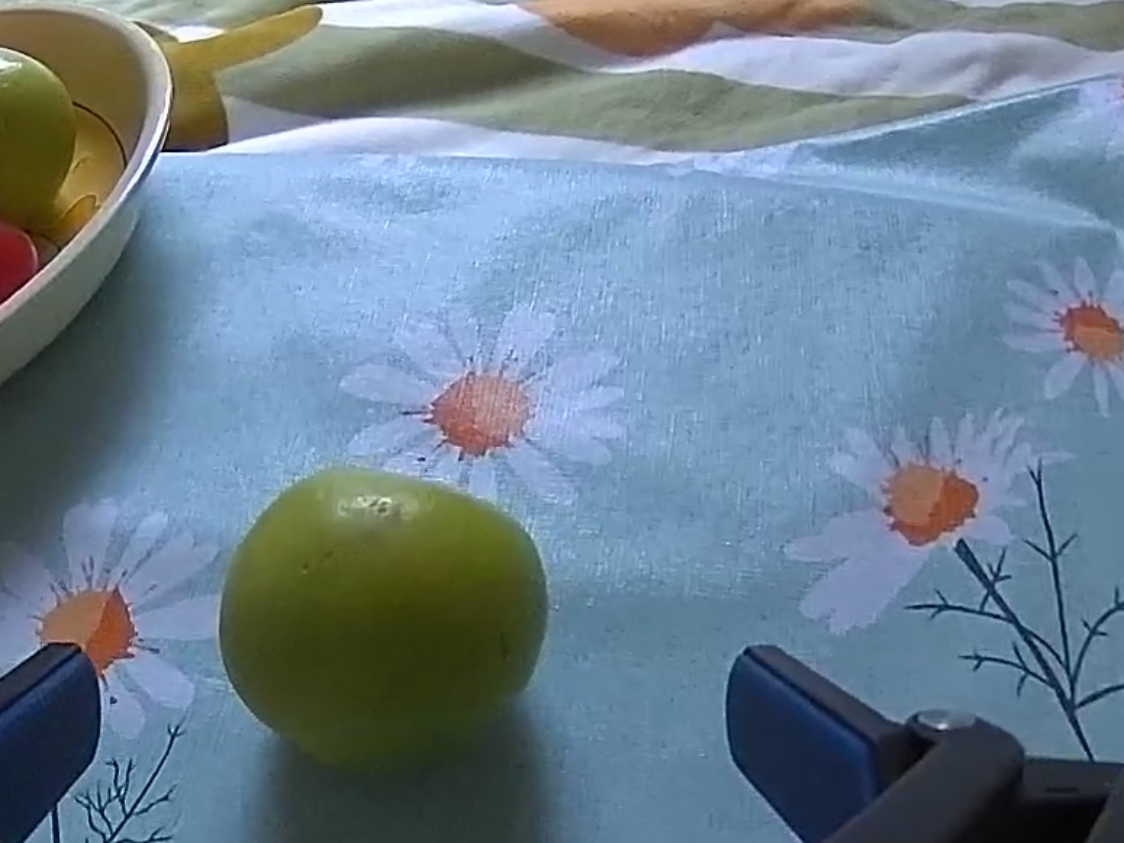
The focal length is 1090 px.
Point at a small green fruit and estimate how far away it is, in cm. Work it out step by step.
Pixel: (386, 607)
Edge pixels: (224, 595), (538, 651)
Size in the image = √((538 - 224)² + (651 - 595)²) = 319 px
Real size ≈ 5.0 cm
Distance = focal length · real size / size in the image = 1090 · 5.0 / 319 = 17.1 cm
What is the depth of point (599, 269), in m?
0.258
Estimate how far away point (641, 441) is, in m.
0.222
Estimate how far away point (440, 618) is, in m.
0.156
